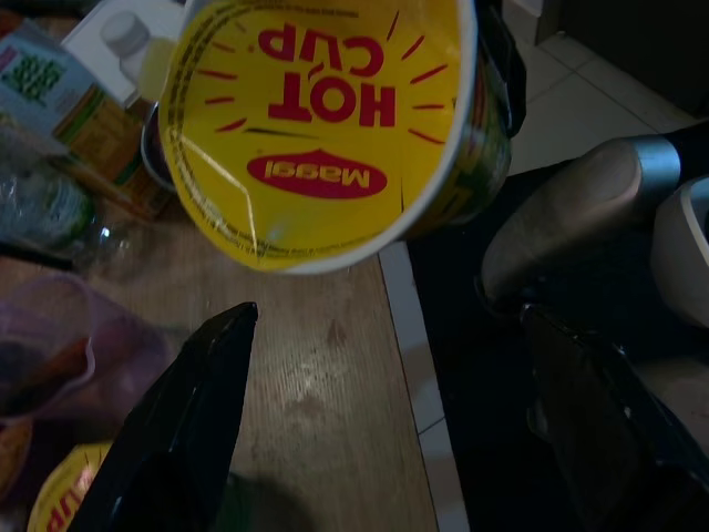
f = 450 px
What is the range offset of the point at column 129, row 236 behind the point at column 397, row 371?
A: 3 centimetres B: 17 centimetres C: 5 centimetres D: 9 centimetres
D: 9 centimetres

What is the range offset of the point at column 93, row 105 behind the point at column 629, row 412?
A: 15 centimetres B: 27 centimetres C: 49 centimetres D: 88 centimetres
B: 27 centimetres

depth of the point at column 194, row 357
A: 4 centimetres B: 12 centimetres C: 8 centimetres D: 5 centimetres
C: 8 centimetres

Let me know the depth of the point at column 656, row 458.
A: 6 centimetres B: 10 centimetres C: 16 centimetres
A: 6 centimetres

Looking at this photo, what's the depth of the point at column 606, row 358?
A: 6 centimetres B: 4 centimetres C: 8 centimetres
C: 8 centimetres

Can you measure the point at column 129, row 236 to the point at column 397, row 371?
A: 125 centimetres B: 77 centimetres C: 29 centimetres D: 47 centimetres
C: 29 centimetres

